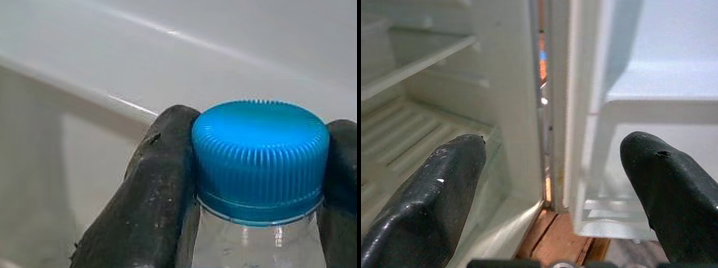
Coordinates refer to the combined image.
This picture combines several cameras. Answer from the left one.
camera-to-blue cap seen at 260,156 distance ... 76 mm
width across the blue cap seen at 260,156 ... 26 mm
